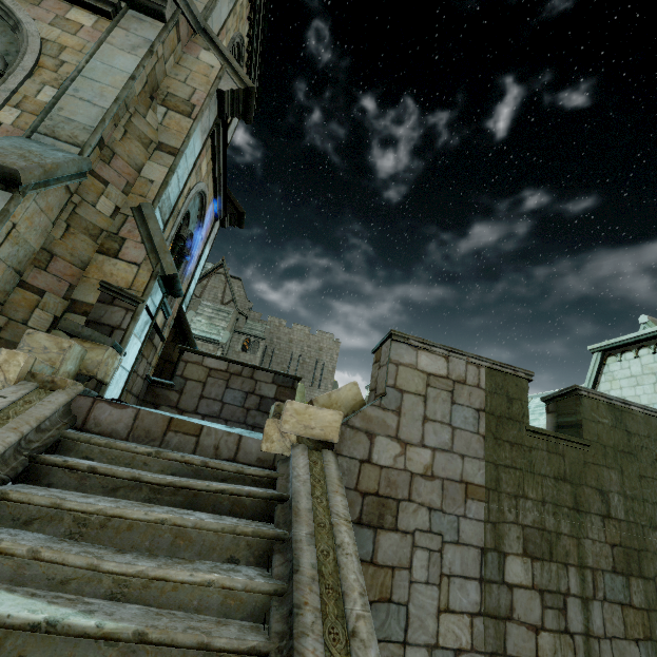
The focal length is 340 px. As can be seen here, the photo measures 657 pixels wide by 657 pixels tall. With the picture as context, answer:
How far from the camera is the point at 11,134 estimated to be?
4.79 m

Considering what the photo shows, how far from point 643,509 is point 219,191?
1112 cm

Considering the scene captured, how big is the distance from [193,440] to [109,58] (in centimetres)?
648

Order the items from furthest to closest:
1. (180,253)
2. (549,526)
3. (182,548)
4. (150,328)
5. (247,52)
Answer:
(247,52) > (180,253) > (150,328) > (549,526) > (182,548)

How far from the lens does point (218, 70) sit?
726 cm

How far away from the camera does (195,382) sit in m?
7.08

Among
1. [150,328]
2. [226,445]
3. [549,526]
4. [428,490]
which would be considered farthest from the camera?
[150,328]

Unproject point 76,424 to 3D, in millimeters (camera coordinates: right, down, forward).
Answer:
(-2510, 960, 3355)

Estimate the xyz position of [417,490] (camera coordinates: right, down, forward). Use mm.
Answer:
(1068, 1964, 4066)

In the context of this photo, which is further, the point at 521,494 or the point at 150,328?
the point at 150,328

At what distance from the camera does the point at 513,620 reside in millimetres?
3880

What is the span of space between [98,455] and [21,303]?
274cm

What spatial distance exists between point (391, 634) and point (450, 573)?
0.91 metres

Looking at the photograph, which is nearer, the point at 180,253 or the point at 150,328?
the point at 150,328

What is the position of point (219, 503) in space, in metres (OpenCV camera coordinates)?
(-0.97, 1.57, 3.01)

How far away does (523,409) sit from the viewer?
16.1 ft

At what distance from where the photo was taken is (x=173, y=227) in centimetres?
703

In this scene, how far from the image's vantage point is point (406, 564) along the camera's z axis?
148 inches

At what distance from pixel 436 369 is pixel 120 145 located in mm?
6225

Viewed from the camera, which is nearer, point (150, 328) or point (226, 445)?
point (226, 445)

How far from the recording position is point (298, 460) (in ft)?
11.7

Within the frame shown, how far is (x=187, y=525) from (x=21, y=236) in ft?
13.8

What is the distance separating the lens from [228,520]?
2.83 meters
